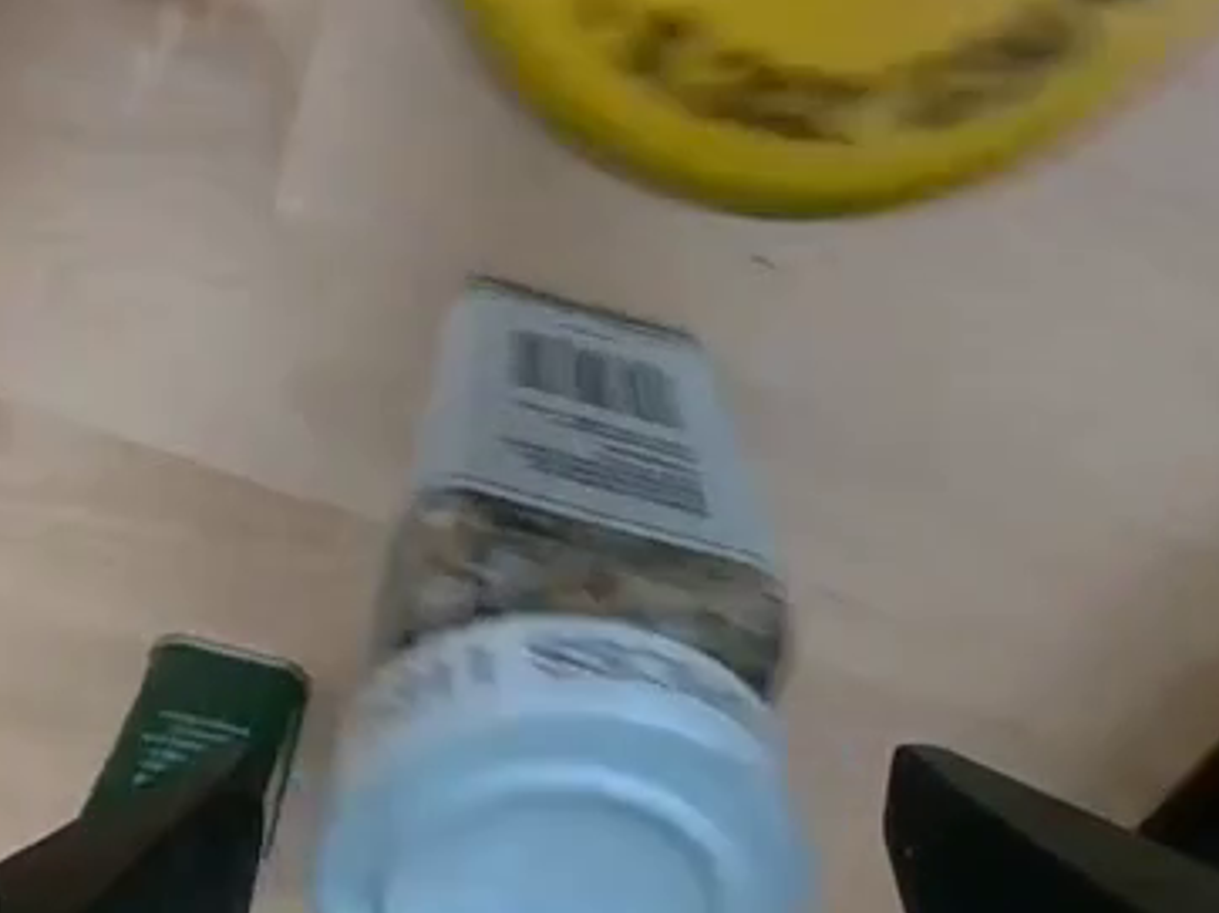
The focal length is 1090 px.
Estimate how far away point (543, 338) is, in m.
0.161
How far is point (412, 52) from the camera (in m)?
0.157
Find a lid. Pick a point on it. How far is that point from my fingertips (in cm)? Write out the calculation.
Where the fingertips would meet: at (578, 781), depth ≈ 10.9 cm
Lid: at (567, 880), depth ≈ 9.6 cm
Ahead = object depth - fingertip depth = 9.6 - 10.9 = -1.3 cm
Right of the fingertips ≈ -0.2 cm
Down from the fingertips ≈ 0.7 cm
Straight-line distance = sqrt(ahead^2 + right^2 + down^2) = sqrt((-1.3)^2 + (-0.2)^2 + 0.7^2) = 1.5 cm
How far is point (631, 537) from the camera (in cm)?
10.9
